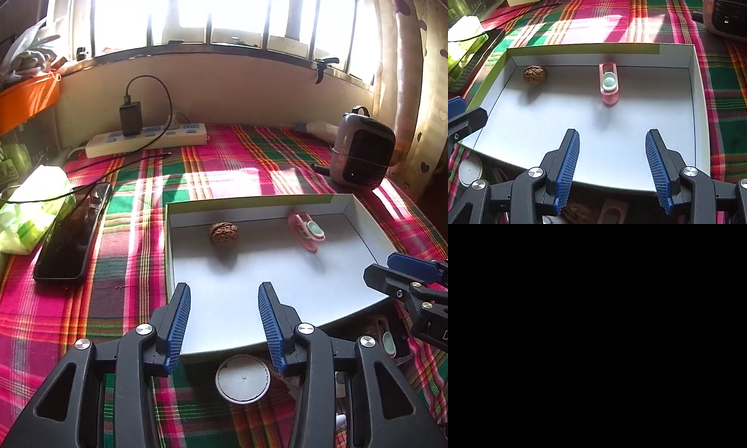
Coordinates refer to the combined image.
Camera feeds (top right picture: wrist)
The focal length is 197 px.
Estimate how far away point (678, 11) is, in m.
0.307
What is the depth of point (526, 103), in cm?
22.0
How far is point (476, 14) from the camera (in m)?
0.457
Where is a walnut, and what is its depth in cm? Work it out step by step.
Pixel: (535, 73)
Edge pixels: (535, 65), (535, 86)
Size in pixels = 86 - 65 = 21 px
Physical size: about 2.4 cm
Distance = focal length * physical size / size in pixels = 197 * 2.4 / 21 = 22.5 cm
